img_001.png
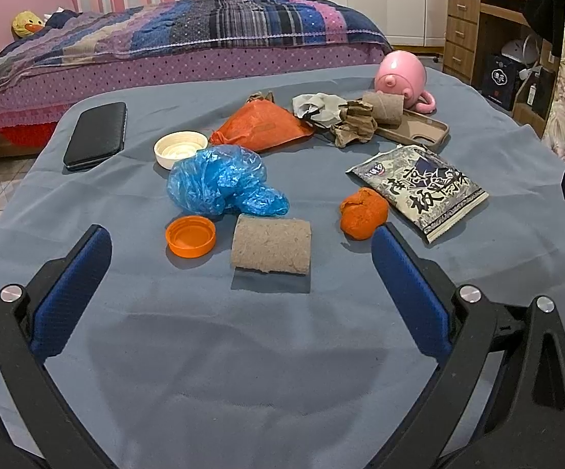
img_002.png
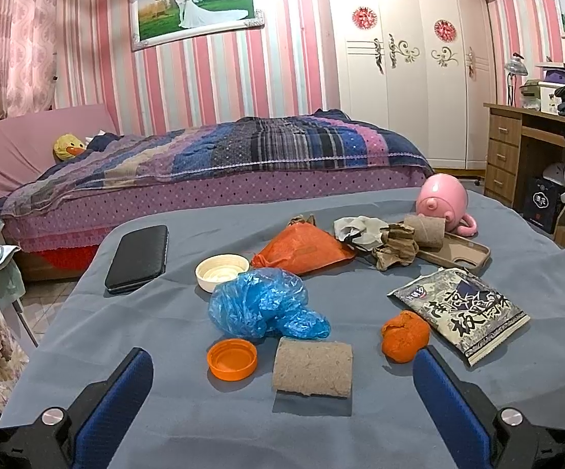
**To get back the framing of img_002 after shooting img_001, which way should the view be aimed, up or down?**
up

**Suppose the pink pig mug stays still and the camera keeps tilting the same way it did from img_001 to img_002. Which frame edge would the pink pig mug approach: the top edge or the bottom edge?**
the bottom edge

